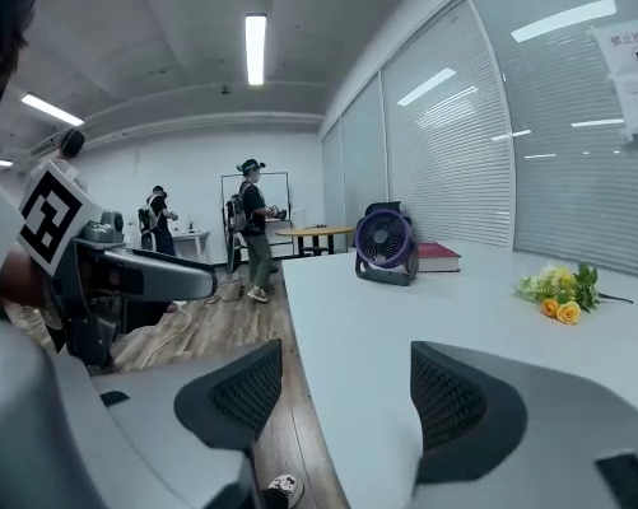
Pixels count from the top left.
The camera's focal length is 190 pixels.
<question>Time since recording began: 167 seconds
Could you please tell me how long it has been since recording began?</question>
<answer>167 seconds</answer>
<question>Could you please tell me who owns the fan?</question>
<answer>Sorry, the photo can't show that.</answer>
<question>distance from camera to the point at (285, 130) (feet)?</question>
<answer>11.3 feet</answer>
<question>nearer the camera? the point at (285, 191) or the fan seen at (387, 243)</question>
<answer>The fan seen at (387, 243)</answer>
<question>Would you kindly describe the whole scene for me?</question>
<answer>A long white table runs beside a glass partition with blinds, and it holds a purple and black fan, a red book and a bunch of yellow and white flowers. To the left, people stand on a wood-look floor, with a round wooden-topped table and a whiteboard farther back. Two dark gripper jaws are in the foreground, and part of a black and white square marker is at the left.</answer>
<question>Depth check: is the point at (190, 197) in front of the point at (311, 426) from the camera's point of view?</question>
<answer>No</answer>
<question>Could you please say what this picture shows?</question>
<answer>It shows a gripper's view of a white table with a small fan, a red book and some flowers, in a room where a few people are standing.</answer>
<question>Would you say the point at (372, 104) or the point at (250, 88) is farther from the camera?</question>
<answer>The point at (250, 88)</answer>
